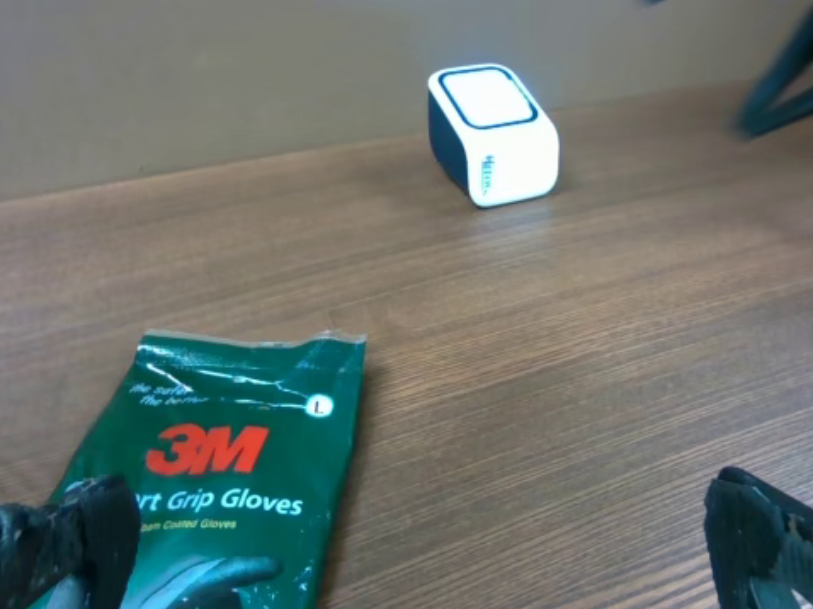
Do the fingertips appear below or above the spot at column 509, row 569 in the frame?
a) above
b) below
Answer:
a
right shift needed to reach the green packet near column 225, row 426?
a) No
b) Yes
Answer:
a
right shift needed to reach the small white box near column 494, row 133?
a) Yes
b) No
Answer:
a
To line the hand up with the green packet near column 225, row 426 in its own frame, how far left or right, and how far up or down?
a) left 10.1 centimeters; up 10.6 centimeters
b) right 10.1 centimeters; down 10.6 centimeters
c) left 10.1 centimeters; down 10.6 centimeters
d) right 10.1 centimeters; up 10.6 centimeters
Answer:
c
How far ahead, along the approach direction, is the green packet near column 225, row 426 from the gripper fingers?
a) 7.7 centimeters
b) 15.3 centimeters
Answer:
b
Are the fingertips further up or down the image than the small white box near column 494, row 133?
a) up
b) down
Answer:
b
